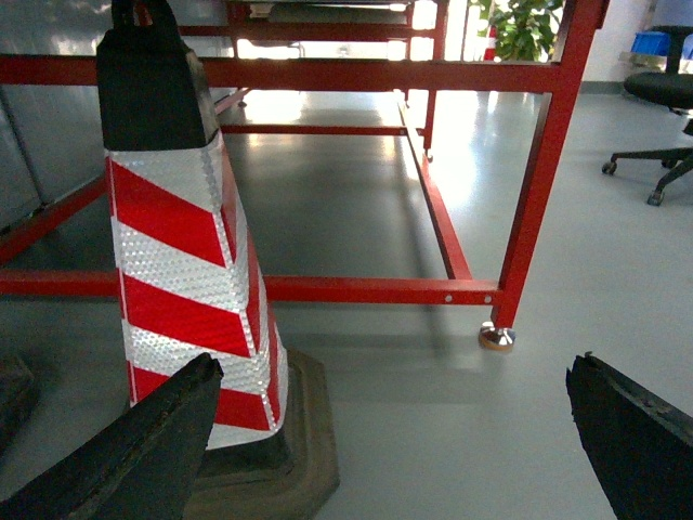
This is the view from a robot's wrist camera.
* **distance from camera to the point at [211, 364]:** 4 inches.
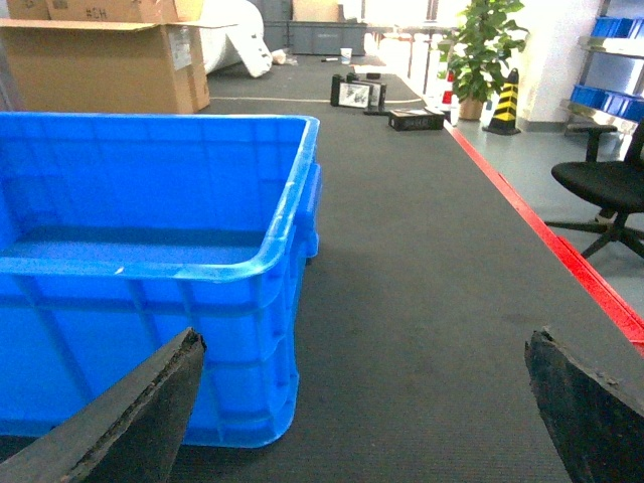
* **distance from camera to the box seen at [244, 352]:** 10 inches.
